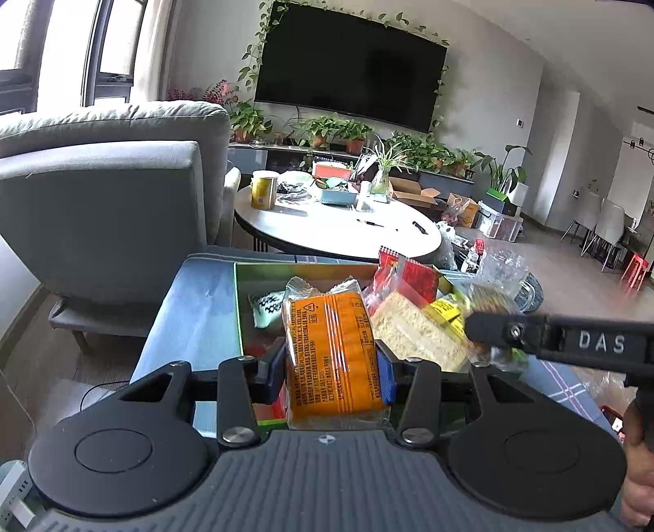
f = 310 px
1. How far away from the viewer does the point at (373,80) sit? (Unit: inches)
Roughly 86.9in.
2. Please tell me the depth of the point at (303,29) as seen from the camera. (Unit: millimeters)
Around 1863mm.
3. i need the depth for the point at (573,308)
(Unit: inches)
The camera is 70.9in from the point at (573,308).
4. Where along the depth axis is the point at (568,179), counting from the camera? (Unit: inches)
Around 124.4in.
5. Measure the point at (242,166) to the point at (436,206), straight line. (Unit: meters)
My estimate is 1.636m.
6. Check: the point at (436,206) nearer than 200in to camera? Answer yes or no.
Yes
